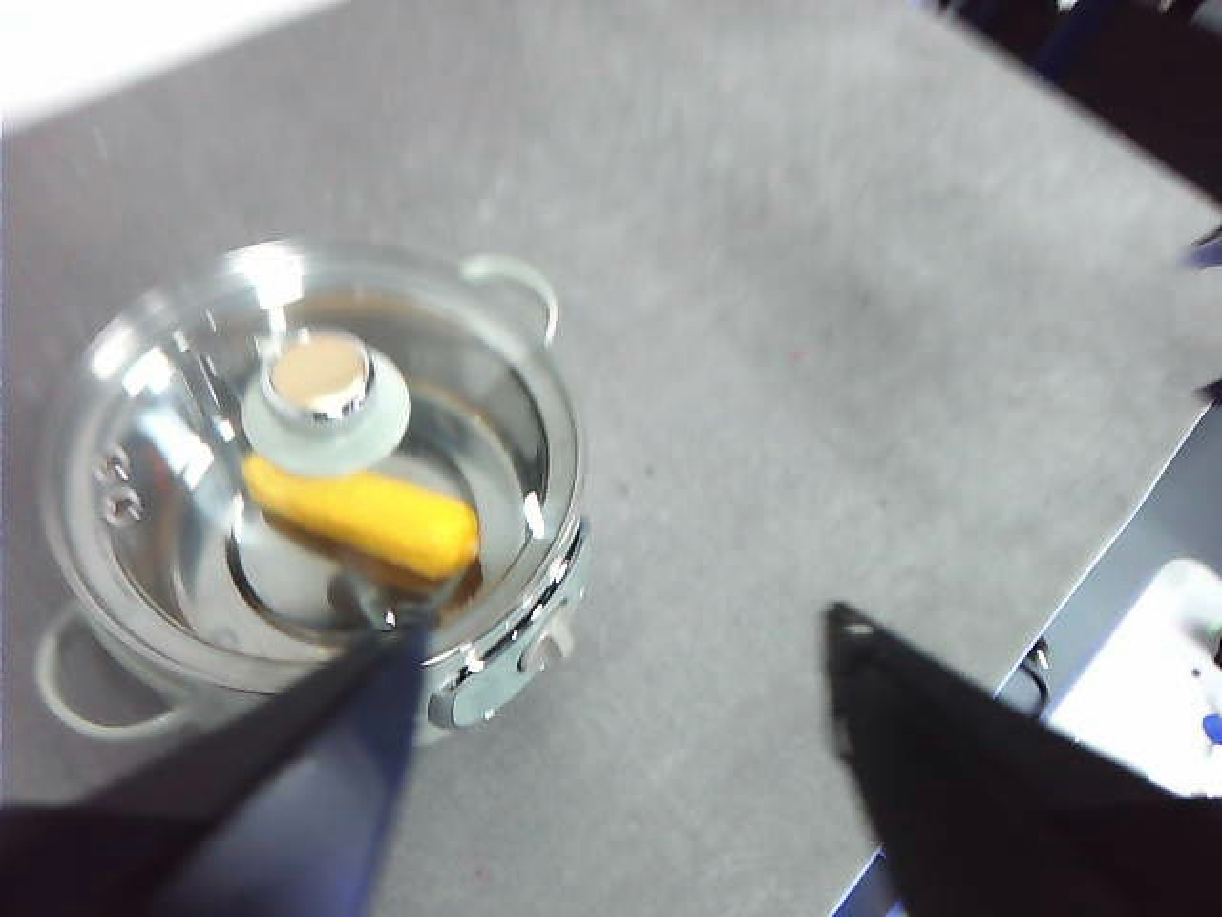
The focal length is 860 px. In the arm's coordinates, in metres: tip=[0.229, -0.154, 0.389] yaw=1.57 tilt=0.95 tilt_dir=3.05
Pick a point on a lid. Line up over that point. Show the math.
Lid: at (146, 442)
Going straight down, the gripper lands: below the picture
Offset right in the picture ~ -0.204 m
Offset up in the picture ~ 0.190 m
Picture right, in the arm's axes = (cos(yaw), sin(yaw)) = (cos(1.57), sin(1.57)) = (0.001, 1.000)
Picture up, in the arm's axes = (-sin(yaw), cos(yaw)) = (-1.000, 0.001)
Move = offset right * picture right + offset up * picture up = -0.204 * (0.001, 1.000) + 0.190 * (-1.000, 0.001) = (-0.190, -0.204) m
New position = tip + move = (0.229, -0.154) + (-0.190, -0.204) = (0.039, -0.358) m
Distance to move = sqrt((-0.190)**2 + (-0.204)**2) = 0.279 m
Already lined up (within 0.02 m)? 0.279 >= 0.02, so no
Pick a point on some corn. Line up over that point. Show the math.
Corn: at (361, 518)
Going straight down, the gripper lands: below the picture
Offset right in the picture ~ -0.108 m
Offset up in the picture ~ 0.181 m
Picture right, in the arm's axes = (cos(yaw), sin(yaw)) = (cos(1.57), sin(1.57)) = (0.001, 1.000)
Picture up, in the arm's axes = (-sin(yaw), cos(yaw)) = (-1.000, 0.001)
Move = offset right * picture right + offset up * picture up = -0.108 * (0.001, 1.000) + 0.181 * (-1.000, 0.001) = (-0.181, -0.108) m
New position = tip + move = (0.229, -0.154) + (-0.181, -0.108) = (0.048, -0.262) m
Distance to move = sqrt((-0.181)**2 + (-0.108)**2) = 0.211 m
Already lined up (within 0.02 m)? 0.211 >= 0.02, so no
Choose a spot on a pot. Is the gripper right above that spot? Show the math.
Pot: at (506, 658)
Going straight down, the gripper lands: below the picture
Offset right in the picture ~ -0.025 m
Offset up in the picture ~ 0.097 m
Picture right, in the arm's axes = (cos(yaw), sin(yaw)) = (cos(1.57), sin(1.57)) = (0.001, 1.000)
Picture up, in the arm's axes = (-sin(yaw), cos(yaw)) = (-1.000, 0.001)
Move = offset right * picture right + offset up * picture up = -0.025 * (0.001, 1.000) + 0.097 * (-1.000, 0.001) = (-0.097, -0.025) m
New position = tip + move = (0.229, -0.154) + (-0.097, -0.025) = (0.132, -0.179) m
Distance to move = sqrt((-0.097)**2 + (-0.025)**2) = 0.100 m
Lined up (within 0.02 m)? 0.100 >= 0.02, so no
